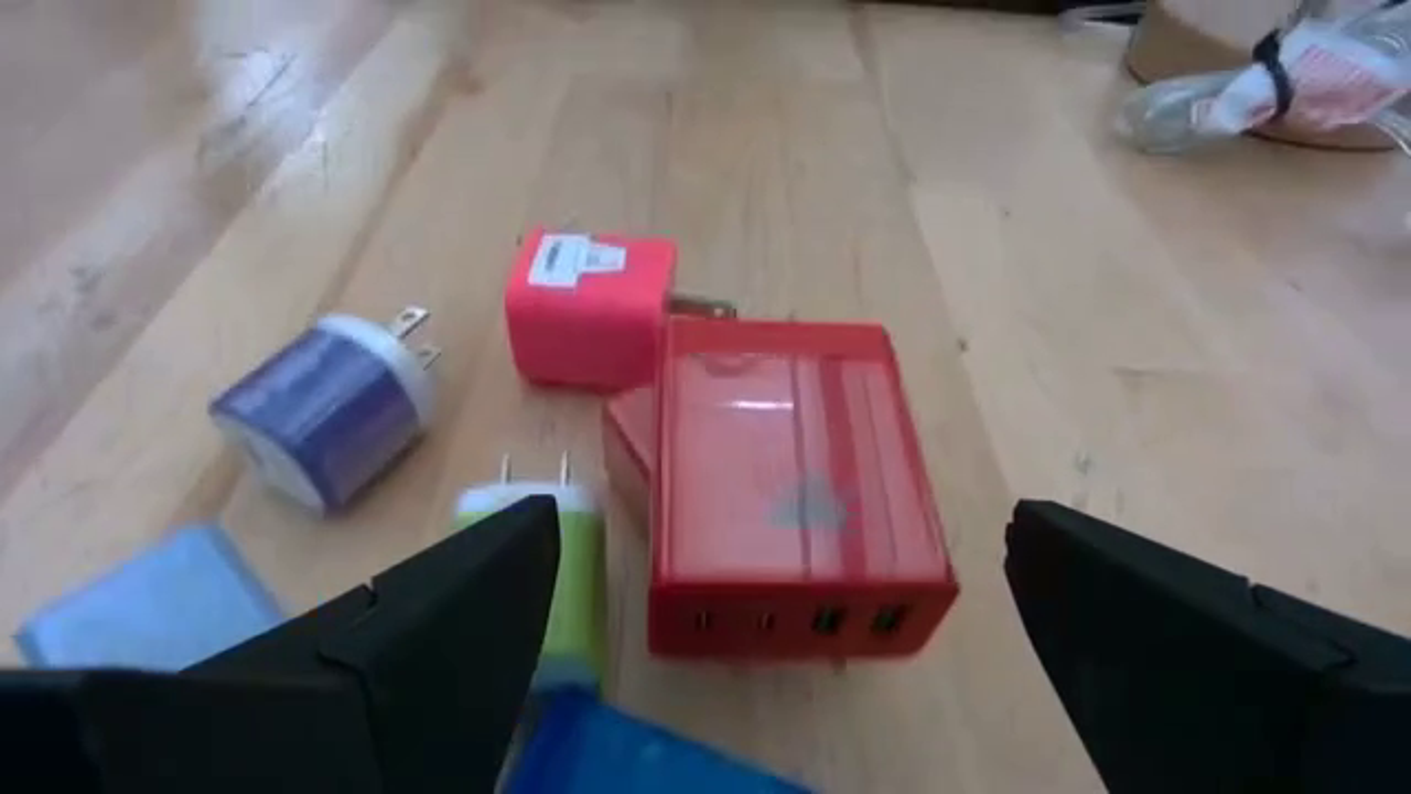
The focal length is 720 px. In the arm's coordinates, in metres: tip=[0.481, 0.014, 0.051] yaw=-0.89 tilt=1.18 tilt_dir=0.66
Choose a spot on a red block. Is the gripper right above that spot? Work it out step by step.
Red block: pixel (796, 486)
Going straight down, the gripper lands at: (777, 521)
Offset right in the picture ≈ 0.003 m
Offset up in the picture ≈ 0.007 m
Picture right, in the arm's axes = (cos(yaw), sin(yaw)) = (cos(-0.89), sin(-0.89)) = (0.629, -0.777)
Picture up, in the arm's axes = (-sin(yaw), cos(yaw)) = (0.777, 0.629)
Move = offset right * picture right + offset up * picture up = 0.003 * (0.629, -0.777) + 0.007 * (0.777, 0.629) = (0.007, 0.002) m
Target = tip + move = (0.481, 0.014) + (0.007, 0.002) = (0.488, 0.016) m
Length of the move = sqrt(0.007^2 + 0.002^2) = 0.007 m
Lined up (within 0.02 m)? 0.007 < 0.02, so yes
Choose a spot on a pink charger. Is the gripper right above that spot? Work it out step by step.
Pink charger: pixel (587, 309)
Going straight down, the gripper lands at: (777, 521)
Offset right in the picture ≈ -0.039 m
Offset up in the picture ≈ 0.076 m
Picture right, in the arm's axes = (cos(yaw), sin(yaw)) = (cos(-0.89), sin(-0.89)) = (0.629, -0.777)
Picture up, in the arm's axes = (-sin(yaw), cos(yaw)) = (0.777, 0.629)
Move = offset right * picture right + offset up * picture up = -0.039 * (0.629, -0.777) + 0.076 * (0.777, 0.629) = (0.035, 0.078) m
Target = tip + move = (0.481, 0.014) + (0.035, 0.078) = (0.516, 0.092) m
Length of the move = sqrt(0.035^2 + 0.078^2) = 0.085 m
Lined up (within 0.02 m)? 0.085 >= 0.02, so no
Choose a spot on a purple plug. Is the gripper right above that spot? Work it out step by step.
Purple plug: pixel (327, 409)
Going straight down, the gripper lands at: (777, 521)
Offset right in the picture ≈ -0.091 m
Offset up in the picture ≈ 0.043 m
Picture right, in the arm's axes = (cos(yaw), sin(yaw)) = (cos(-0.89), sin(-0.89)) = (0.629, -0.777)
Picture up, in the arm's axes = (-sin(yaw), cos(yaw)) = (0.777, 0.629)
Move = offset right * picture right + offset up * picture up = -0.091 * (0.629, -0.777) + 0.043 * (0.777, 0.629) = (-0.024, 0.098) m
Target = tip + move = (0.481, 0.014) + (-0.024, 0.098) = (0.457, 0.112) m
Length of the move = sqrt((-0.024)^2 + 0.098^2) = 0.101 m
Lined up (within 0.02 m)? 0.101 >= 0.02, so no
